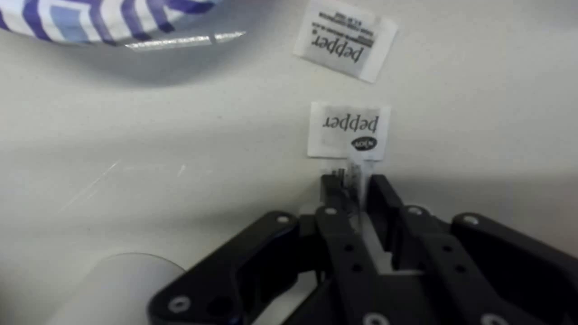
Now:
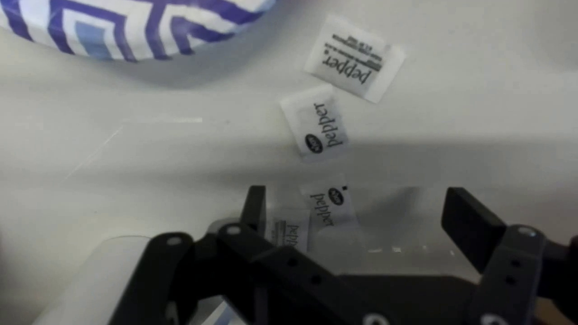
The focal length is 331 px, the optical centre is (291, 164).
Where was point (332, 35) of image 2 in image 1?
[319, 13]
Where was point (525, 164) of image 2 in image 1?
[542, 138]
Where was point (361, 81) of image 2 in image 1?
[354, 59]
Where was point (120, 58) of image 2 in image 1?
[97, 39]
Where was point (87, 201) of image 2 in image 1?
[80, 216]
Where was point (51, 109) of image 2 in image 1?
[39, 119]
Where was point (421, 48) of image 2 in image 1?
[413, 18]
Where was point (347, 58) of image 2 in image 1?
[336, 36]
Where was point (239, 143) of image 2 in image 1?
[233, 139]
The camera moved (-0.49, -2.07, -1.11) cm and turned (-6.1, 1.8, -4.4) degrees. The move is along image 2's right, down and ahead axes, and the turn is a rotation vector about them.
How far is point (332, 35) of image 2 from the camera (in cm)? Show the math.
Same point in image 1: (319, 13)
Lens distortion: small
Corrected for the turn = (319, 13) rotated by (6.1, -1.8, 4.4) degrees = (323, -29)
Disparity in y = -29 - 35 = -64 px
Pixels from centre = -29 - 164 = -193 px
Depth = (focal length * move down - pixels from centre * move ahead) / disparity = (331 * (-2.07) - (-193) * (-1.11)) / (-64) = (-685.17 - 214.23) / (-64) = -899.4 / (-64) = 14.1 cm
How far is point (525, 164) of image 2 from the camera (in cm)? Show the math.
Same point in image 1: (542, 138)
Lens distortion: small
Corrected for the turn = (542, 138) rotated by (6.1, -1.8, 4.4) degrees = (531, 122)
Disparity in y = 122 - 164 = -42 px
Pixels from centre = 122 - 164 = -42 px
Depth = (focal length * move down - pixels from centre * move ahead) / disparity = (331 * (-2.07) - (-42) * (-1.11)) / (-42) = (-685.17 - 46.62) / (-42) = -731.79 / (-42) = 17.4 cm
